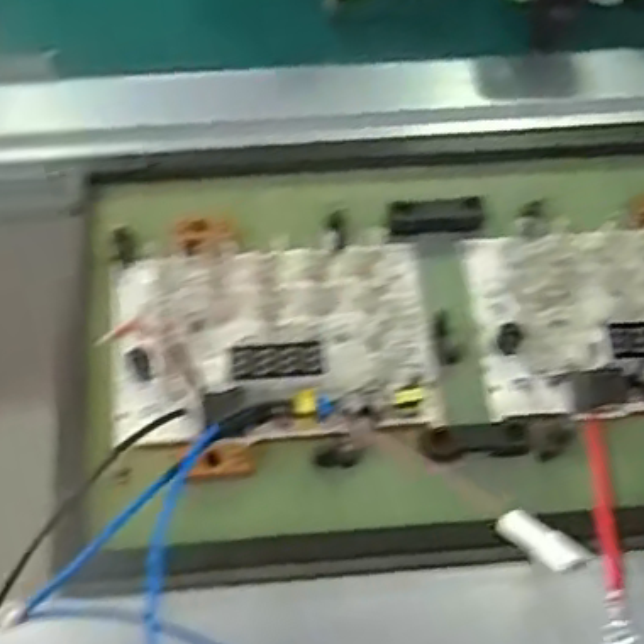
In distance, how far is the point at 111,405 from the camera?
396mm

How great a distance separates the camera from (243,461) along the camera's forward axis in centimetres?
37.4

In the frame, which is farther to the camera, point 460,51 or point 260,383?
point 460,51

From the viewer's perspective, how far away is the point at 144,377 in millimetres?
398

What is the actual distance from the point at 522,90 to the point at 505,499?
9.15 inches

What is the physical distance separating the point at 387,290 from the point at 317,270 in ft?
0.107

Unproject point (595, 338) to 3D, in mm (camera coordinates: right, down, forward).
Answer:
(116, 7, 404)

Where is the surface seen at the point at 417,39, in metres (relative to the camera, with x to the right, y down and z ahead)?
(0.050, -0.148, 0.503)

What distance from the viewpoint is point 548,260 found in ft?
1.404

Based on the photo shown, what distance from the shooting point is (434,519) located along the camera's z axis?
0.377 m

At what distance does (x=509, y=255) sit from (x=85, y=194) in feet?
0.637

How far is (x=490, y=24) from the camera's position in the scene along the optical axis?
1.621ft

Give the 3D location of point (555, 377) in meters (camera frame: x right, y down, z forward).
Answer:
(0.100, 0.024, 0.405)

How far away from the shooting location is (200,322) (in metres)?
0.412

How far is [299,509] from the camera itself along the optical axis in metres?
0.374

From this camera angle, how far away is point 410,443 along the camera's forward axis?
385mm

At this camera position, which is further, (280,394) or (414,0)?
(414,0)

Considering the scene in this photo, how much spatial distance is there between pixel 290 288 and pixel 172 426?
0.264 feet

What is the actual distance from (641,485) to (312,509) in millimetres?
138

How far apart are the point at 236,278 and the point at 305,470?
0.091 m

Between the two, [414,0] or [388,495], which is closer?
[388,495]
